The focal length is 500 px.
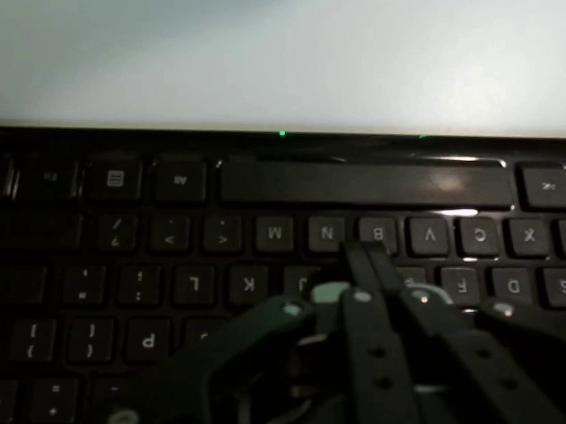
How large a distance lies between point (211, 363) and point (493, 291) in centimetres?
12.1

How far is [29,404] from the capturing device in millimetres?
160

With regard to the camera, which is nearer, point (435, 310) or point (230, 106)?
point (435, 310)

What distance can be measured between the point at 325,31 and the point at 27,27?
0.435 ft

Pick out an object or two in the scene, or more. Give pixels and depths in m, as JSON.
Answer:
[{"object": "keyboard", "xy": [194, 258], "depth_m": 0.180}]

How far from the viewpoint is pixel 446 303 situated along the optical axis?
0.128m

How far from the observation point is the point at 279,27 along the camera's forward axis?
0.230m

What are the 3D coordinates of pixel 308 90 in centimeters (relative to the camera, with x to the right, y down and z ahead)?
(1.1, -5.3, 22.1)

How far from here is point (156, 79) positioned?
0.218m

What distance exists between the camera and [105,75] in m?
0.217

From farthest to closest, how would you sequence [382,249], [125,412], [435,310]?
[382,249]
[435,310]
[125,412]

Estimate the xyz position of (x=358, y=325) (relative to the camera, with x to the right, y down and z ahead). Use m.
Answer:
(0.016, 0.025, 0.111)

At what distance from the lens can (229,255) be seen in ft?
0.594

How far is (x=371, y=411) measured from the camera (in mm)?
79

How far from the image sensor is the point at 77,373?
0.539 feet

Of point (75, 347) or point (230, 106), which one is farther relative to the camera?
point (230, 106)

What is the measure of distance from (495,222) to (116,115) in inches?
6.21

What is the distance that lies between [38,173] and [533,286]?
0.610ft
